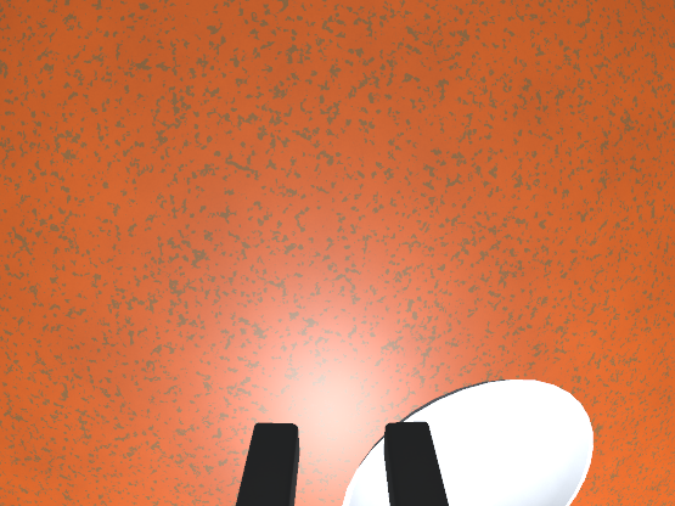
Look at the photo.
Input: What's the z-distance of point (146, 410) from the camera? [mm] Number only.
Output: 217
Input: Which has more distance from the camera: the bowl at (485, 467) or point (619, 129)?
Output: bowl at (485, 467)
Input: How far into the scene is point (277, 254), counting from the camera? [mm] Number only.
Output: 206
Input: i need the depth for point (111, 276)
[mm] Number only.
Output: 197
Input: Depth to point (474, 86), please. [mm] Number only.
Output: 199
Input: If I'm looking through this camera, how far away is point (296, 196)? [mm] Number only.
Output: 201
Input: What's the distance to point (73, 140) from the camera position? [mm] Number only.
Output: 180
